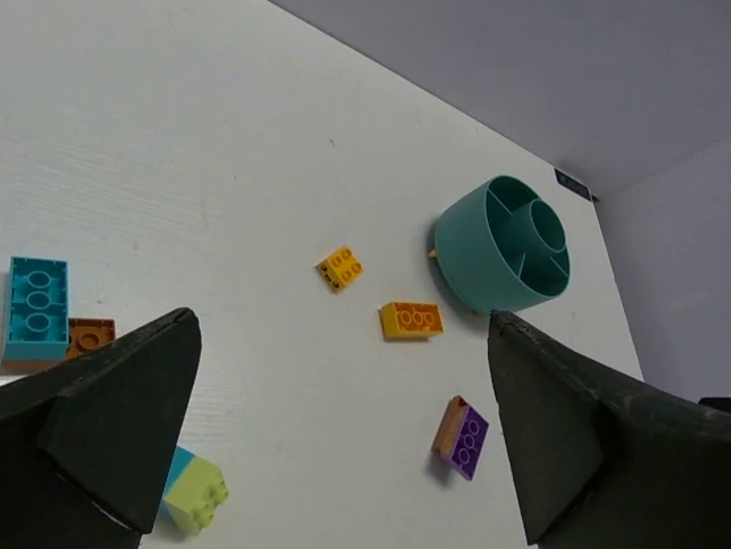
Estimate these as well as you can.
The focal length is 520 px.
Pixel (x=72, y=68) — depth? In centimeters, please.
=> 41.2 centimeters.
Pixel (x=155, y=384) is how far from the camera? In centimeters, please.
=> 11.9 centimeters, roughly.
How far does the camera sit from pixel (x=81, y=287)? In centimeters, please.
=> 35.8 centimeters, roughly.
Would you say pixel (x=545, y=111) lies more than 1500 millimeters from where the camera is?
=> No.
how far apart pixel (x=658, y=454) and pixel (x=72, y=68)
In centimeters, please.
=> roughly 48.3 centimeters
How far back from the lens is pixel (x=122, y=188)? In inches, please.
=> 15.8 inches.
